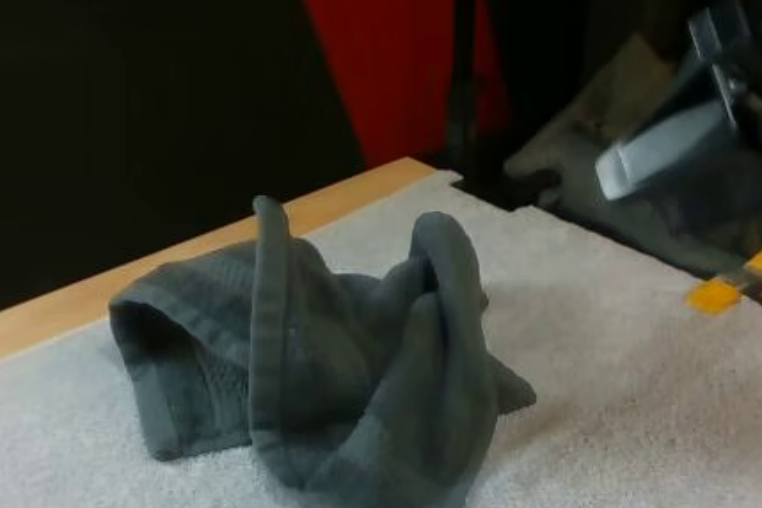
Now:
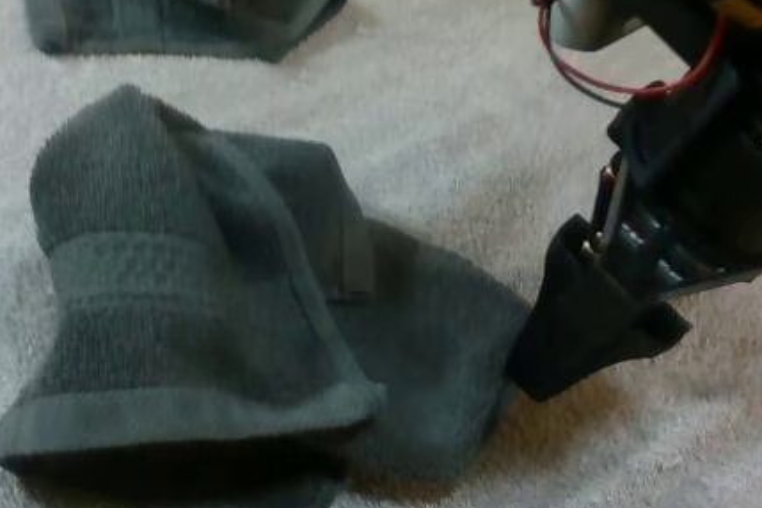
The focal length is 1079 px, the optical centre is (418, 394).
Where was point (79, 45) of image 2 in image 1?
[188, 448]
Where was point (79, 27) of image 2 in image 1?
[187, 432]
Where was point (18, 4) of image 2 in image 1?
[134, 419]
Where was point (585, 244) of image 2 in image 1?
moved
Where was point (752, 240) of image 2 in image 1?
moved
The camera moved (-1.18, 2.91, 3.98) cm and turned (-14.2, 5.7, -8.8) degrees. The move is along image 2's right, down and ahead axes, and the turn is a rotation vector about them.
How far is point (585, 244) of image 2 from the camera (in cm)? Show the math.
Match in image 1: it moved, so can't triangulate
Depth ~ 34.9 cm
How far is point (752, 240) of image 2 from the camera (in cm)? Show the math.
Match in image 1: it moved, so can't triangulate
Depth ~ 31.7 cm
